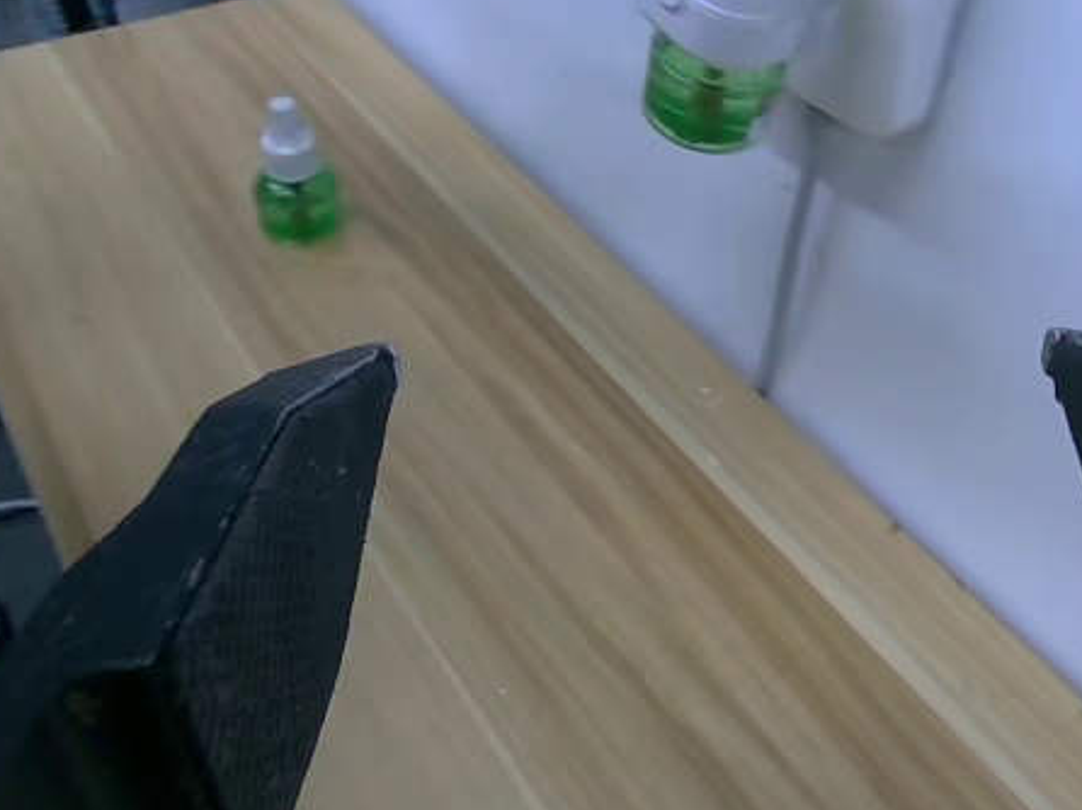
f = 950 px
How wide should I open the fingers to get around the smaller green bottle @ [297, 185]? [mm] 33
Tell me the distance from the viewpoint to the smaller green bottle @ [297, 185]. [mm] 484
